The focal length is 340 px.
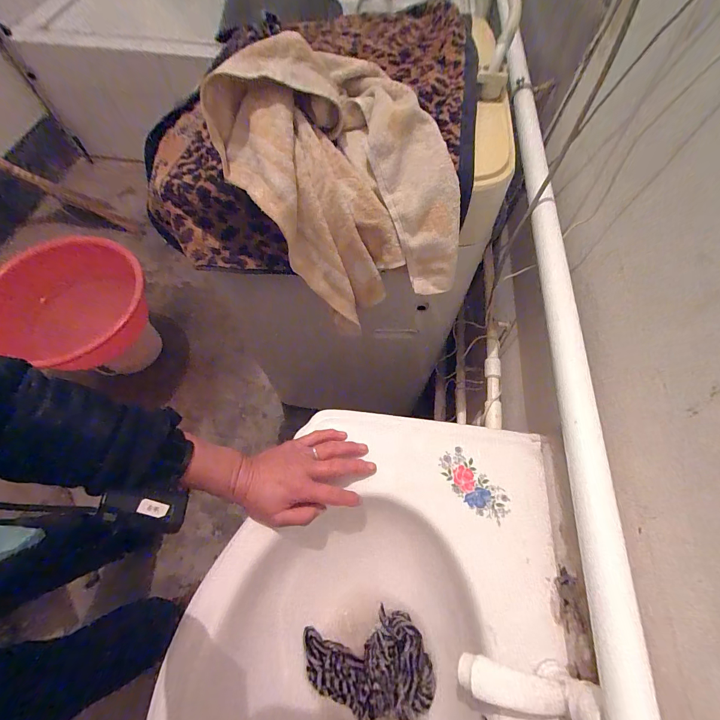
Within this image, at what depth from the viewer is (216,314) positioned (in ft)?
4.33

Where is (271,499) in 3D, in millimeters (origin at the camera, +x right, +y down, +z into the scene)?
(-94, 148, 361)

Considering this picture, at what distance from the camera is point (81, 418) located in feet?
0.95

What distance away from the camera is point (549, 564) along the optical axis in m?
0.37

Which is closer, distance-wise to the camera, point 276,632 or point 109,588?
point 276,632

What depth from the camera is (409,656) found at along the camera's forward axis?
38.9 cm

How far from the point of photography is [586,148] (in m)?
0.46

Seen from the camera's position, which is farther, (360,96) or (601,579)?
(360,96)

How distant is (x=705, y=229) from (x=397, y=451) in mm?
360

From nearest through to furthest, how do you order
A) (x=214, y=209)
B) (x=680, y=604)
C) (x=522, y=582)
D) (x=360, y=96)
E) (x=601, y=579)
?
(x=680, y=604), (x=601, y=579), (x=522, y=582), (x=360, y=96), (x=214, y=209)

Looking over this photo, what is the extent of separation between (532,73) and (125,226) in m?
1.58

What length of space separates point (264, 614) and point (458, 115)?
0.64 m

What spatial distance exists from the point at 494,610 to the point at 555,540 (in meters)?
0.10

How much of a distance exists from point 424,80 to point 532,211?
237mm

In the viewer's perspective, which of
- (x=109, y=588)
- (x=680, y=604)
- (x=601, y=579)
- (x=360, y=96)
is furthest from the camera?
(x=109, y=588)

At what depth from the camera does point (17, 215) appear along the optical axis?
1.37 meters

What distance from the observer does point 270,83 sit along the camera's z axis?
0.37 metres

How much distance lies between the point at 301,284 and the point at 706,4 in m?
1.10

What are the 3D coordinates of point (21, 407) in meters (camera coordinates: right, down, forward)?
(-0.264, 0.037, 0.264)

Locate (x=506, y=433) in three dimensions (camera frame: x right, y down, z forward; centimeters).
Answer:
(19.1, 9.7, 44.3)

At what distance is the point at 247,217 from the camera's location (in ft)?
1.49

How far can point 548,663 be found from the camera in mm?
327

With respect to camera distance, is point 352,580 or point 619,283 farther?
point 352,580
